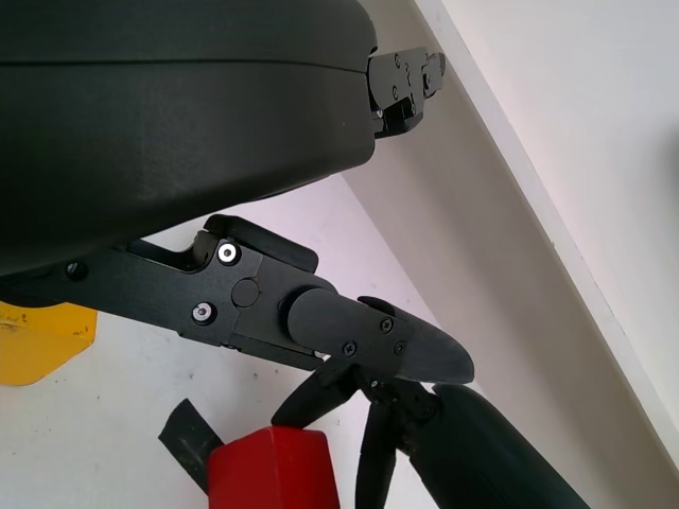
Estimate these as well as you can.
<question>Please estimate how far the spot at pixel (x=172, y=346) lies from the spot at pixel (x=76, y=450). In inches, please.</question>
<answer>approximately 2.9 in</answer>
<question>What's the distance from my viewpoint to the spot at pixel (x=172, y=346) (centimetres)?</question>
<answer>approximately 23.7 cm</answer>
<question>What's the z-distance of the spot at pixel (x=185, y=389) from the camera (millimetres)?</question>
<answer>approximately 228 mm</answer>
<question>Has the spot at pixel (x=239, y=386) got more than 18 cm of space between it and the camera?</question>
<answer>yes</answer>
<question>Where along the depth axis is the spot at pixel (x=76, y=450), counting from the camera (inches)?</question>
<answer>approximately 6.6 in</answer>
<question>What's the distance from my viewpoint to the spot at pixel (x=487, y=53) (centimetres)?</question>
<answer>approximately 41.7 cm</answer>
